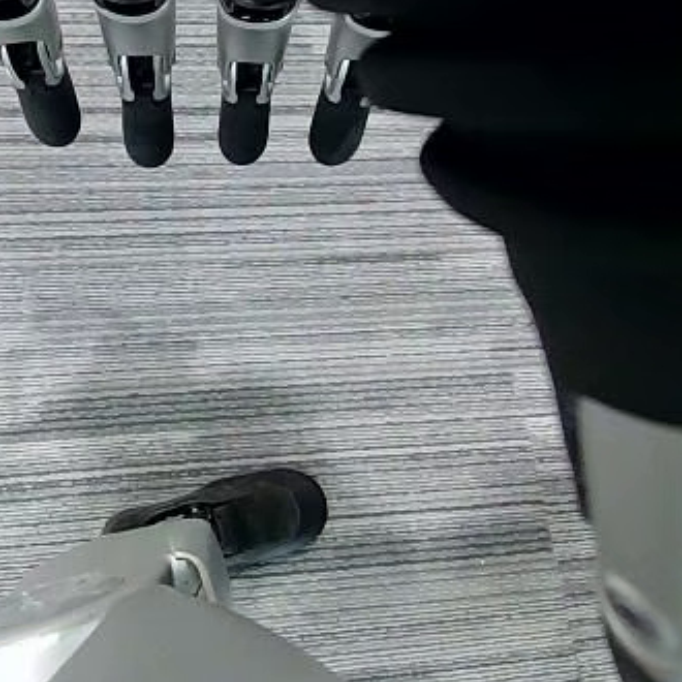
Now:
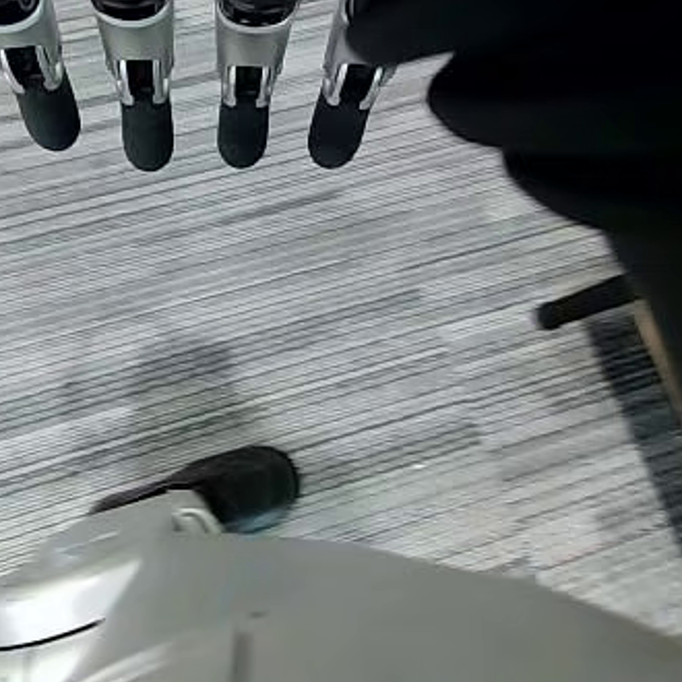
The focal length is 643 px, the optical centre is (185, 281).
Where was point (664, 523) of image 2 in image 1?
out of view
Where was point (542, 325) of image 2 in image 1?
hidden
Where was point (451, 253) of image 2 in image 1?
hidden
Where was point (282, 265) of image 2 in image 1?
[371, 315]
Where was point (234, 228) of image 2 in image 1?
[329, 267]
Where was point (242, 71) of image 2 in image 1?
on the gripper
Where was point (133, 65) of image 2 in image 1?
on the gripper
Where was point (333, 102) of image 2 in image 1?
on the gripper
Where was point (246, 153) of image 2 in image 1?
on the gripper
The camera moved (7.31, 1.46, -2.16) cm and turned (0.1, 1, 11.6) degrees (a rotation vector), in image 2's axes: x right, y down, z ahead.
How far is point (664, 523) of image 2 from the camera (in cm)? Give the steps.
Match in image 1: out of view, so can't triangulate
Depth by eye ≈ 58.0 cm
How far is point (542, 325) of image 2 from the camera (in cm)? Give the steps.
Match in image 1: hidden, so can't triangulate
Depth by eye ≈ 63.1 cm
